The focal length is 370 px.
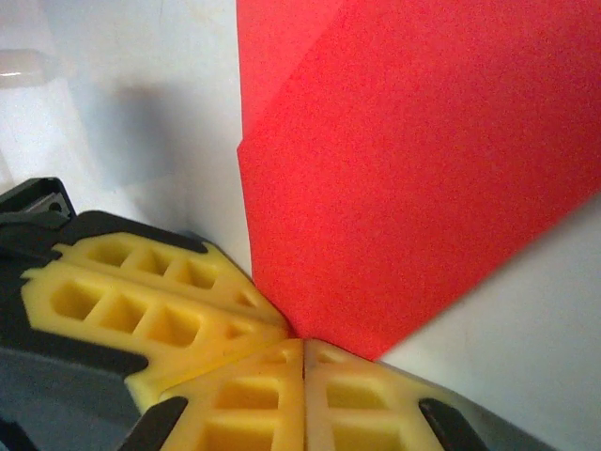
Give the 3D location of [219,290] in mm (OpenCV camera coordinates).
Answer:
(-21, 18, 99)

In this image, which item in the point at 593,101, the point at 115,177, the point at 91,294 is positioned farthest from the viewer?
the point at 115,177

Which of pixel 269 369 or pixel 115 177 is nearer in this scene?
pixel 269 369

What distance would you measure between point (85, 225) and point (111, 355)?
0.047 m

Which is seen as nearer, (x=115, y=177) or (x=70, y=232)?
(x=70, y=232)

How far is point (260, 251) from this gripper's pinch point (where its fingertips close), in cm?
2.9

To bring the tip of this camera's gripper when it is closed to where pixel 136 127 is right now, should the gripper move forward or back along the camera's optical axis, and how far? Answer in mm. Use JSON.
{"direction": "forward", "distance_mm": 38}

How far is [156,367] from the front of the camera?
75mm

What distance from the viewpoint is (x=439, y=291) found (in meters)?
0.061

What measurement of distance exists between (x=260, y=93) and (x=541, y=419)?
76 millimetres

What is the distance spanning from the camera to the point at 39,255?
9.2cm

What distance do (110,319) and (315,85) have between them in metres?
0.068

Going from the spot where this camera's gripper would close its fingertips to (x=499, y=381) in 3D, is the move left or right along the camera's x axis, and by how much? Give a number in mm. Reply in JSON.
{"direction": "right", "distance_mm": 31}

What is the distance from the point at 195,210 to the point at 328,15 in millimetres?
78

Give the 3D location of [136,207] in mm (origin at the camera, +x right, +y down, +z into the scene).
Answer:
(-73, -8, 165)

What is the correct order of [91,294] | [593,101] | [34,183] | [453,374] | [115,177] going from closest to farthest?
[593,101] < [453,374] < [91,294] < [34,183] < [115,177]

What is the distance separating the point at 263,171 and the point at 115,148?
0.340 ft

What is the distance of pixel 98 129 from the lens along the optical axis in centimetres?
16.6

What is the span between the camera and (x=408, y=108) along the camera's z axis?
0.179 feet

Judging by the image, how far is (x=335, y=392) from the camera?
7.2 cm

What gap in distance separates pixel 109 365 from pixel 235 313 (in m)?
0.030

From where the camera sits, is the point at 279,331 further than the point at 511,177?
Yes

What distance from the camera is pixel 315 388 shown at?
6.7 centimetres

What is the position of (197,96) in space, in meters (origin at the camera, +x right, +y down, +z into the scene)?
(-0.026, -0.033, 0.095)

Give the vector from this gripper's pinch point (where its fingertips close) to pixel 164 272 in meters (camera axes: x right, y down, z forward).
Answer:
(-0.041, -0.020, 0.014)

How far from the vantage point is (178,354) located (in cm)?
7.9

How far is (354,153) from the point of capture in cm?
6.4
